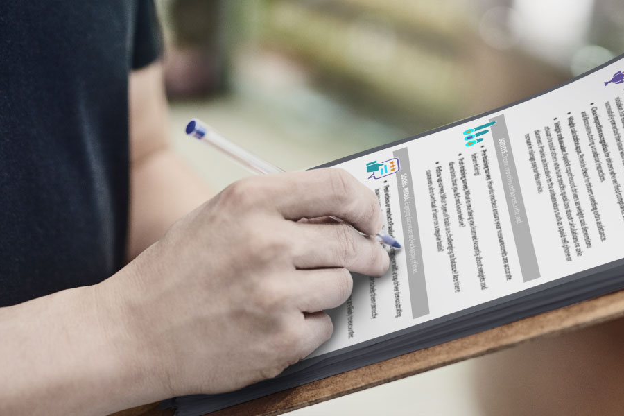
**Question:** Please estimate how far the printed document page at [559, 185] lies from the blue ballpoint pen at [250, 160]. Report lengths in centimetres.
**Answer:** 16.6 centimetres.

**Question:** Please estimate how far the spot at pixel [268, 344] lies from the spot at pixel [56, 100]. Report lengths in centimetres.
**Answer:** 24.8 centimetres.

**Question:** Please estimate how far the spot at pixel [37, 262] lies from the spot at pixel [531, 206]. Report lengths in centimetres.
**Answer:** 31.5 centimetres.

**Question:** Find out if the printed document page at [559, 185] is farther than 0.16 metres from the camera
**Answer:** Yes.

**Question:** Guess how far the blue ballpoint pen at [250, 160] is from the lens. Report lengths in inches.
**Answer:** 16.2 inches.

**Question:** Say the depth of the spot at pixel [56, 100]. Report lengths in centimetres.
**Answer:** 47.6 centimetres.

